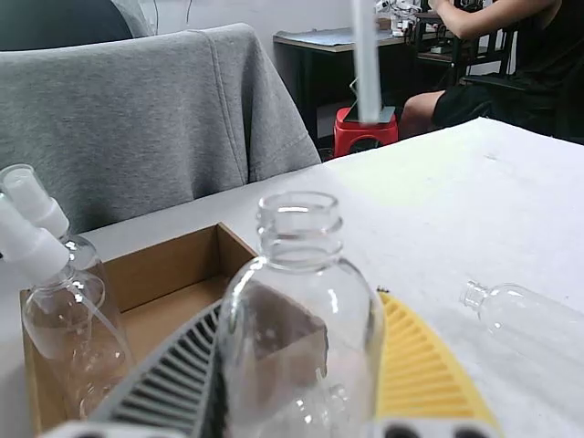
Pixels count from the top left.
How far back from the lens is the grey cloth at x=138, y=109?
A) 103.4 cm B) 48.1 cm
B)
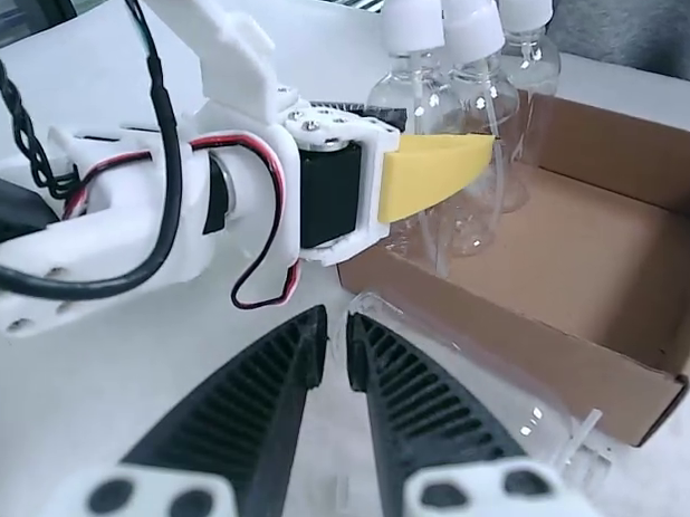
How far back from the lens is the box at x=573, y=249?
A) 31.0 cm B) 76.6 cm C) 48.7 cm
A)
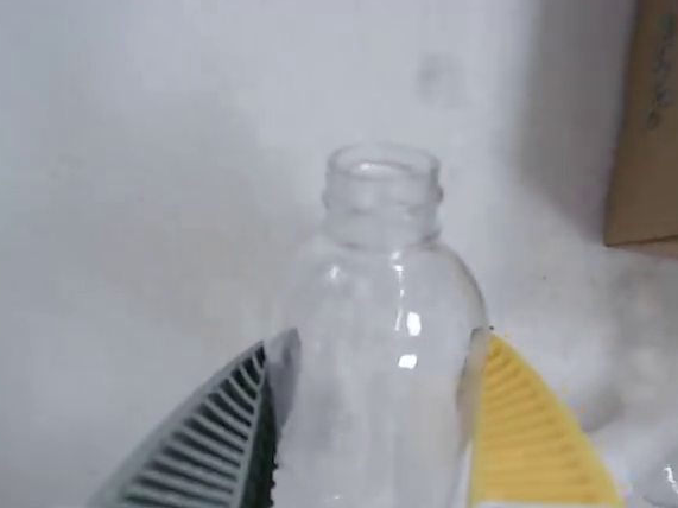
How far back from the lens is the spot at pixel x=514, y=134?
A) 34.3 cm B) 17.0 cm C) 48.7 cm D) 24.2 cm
B)
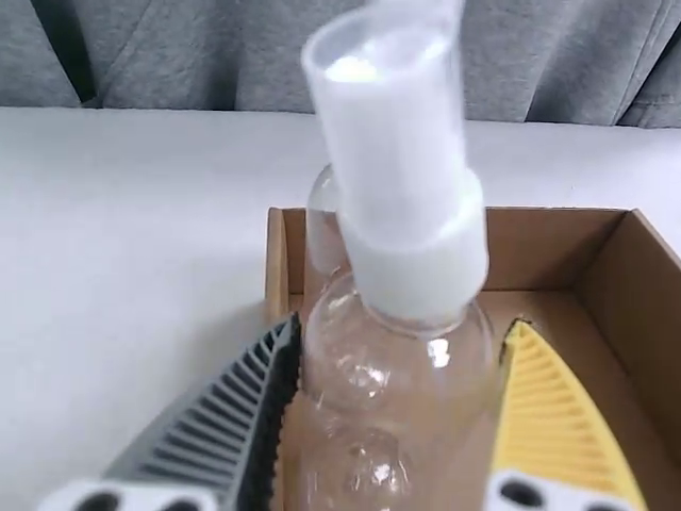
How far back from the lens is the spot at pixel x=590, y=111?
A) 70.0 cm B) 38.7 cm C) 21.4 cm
B)
